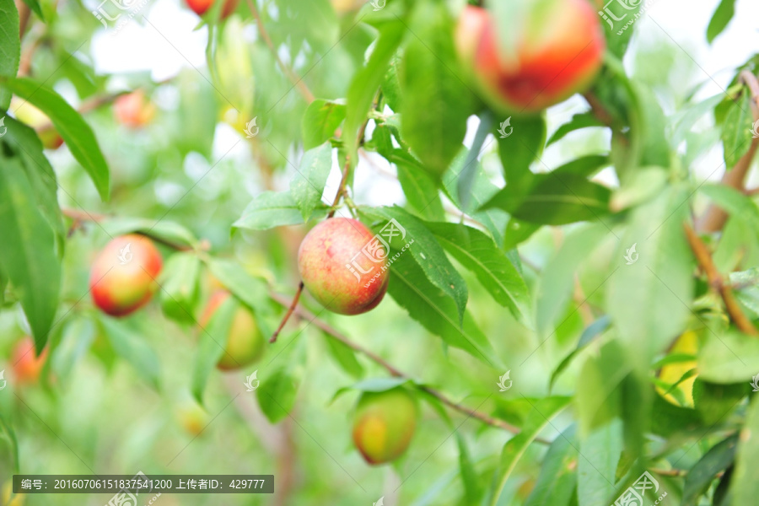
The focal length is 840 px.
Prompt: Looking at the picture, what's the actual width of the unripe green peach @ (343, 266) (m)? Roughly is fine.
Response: 0.05

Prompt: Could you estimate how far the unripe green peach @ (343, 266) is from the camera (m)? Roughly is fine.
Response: 0.43

